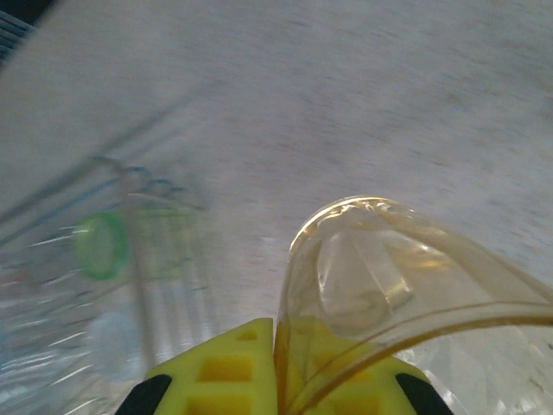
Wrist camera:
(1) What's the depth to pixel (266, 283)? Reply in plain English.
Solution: Relative to the camera, pixel (266, 283) sits at a depth of 12.2 in.
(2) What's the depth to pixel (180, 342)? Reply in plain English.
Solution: Relative to the camera, pixel (180, 342) sits at a depth of 14.1 in.
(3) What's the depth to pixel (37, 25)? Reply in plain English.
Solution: Relative to the camera, pixel (37, 25) sits at a depth of 21.7 in.
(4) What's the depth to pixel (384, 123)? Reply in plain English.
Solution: Relative to the camera, pixel (384, 123) sits at a depth of 10.3 in.
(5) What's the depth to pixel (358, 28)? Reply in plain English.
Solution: Relative to the camera, pixel (358, 28) sits at a depth of 10.9 in.
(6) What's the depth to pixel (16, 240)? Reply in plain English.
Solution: Relative to the camera, pixel (16, 240) sits at a depth of 21.9 in.
